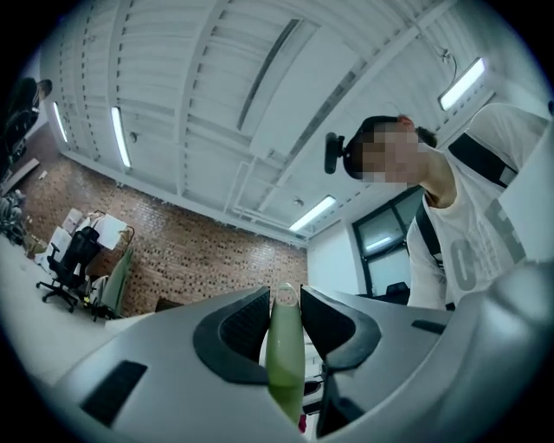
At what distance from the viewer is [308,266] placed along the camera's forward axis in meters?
3.266

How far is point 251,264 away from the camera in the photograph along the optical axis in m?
2.610

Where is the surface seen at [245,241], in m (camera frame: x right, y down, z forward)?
(-0.809, 0.462, 2.801)

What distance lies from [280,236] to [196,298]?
2.228 meters

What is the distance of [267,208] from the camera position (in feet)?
9.753

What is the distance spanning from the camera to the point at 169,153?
180.1 centimetres

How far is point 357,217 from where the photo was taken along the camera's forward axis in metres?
2.667

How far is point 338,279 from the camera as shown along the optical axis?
2352 millimetres

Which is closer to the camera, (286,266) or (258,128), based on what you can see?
(258,128)

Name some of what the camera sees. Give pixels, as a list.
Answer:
- handle [285, 347]

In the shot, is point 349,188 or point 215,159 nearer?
point 215,159

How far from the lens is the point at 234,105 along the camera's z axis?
52.06 inches

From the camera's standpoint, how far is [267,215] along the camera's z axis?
3127 millimetres

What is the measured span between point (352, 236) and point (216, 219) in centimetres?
295.3

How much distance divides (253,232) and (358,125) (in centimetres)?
286.7

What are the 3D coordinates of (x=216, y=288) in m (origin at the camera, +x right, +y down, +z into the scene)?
(-1.161, 1.206, 2.037)

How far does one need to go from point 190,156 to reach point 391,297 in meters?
4.085
